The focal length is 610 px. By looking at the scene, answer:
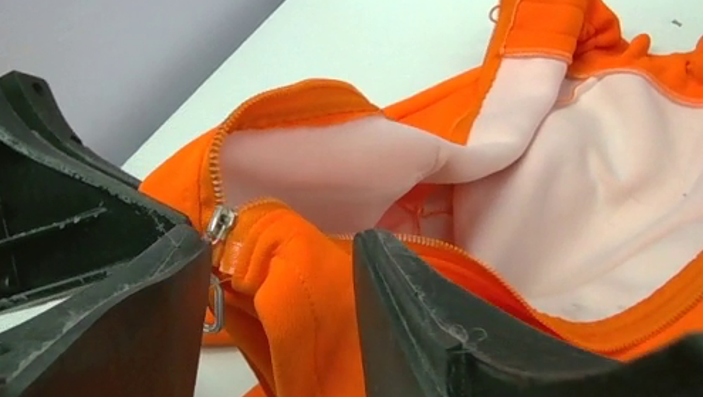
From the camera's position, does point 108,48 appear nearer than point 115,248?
No

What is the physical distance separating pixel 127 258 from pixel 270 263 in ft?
0.195

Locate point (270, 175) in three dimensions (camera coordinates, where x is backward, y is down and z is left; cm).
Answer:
(-24.2, -0.9, 3.3)

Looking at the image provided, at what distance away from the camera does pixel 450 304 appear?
9.8cm

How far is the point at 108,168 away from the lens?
23.7cm

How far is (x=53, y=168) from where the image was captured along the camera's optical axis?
0.220 meters

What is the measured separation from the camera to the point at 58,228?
0.719 ft

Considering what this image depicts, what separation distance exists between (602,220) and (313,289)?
0.322 metres

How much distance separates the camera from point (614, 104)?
51.8 centimetres

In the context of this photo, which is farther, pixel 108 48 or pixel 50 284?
pixel 108 48

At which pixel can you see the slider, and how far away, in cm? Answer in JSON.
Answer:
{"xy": [222, 224], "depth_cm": 20.3}

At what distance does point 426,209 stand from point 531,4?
0.223m

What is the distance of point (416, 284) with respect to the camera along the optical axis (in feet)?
0.350

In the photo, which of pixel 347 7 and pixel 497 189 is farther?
pixel 347 7

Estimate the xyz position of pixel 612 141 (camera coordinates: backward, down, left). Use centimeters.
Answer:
(-49.4, -4.5, -20.1)

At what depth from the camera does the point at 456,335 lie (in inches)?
3.32

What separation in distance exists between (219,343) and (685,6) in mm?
523

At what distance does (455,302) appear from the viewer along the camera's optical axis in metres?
0.098
